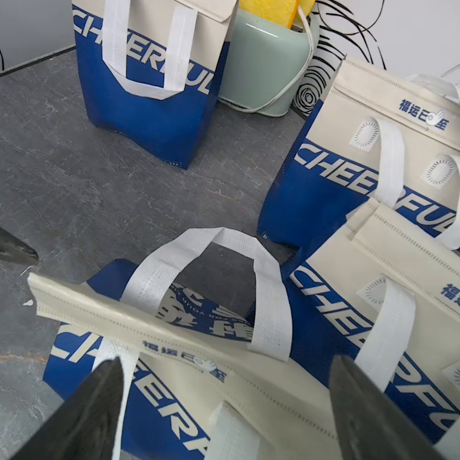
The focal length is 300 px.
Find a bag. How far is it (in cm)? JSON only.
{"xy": [152, 60], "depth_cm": 39.6}
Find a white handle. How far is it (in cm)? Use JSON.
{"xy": [116, 12], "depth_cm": 32.9}
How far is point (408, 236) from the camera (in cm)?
21.9
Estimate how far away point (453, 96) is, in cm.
32.6
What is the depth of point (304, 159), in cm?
35.9
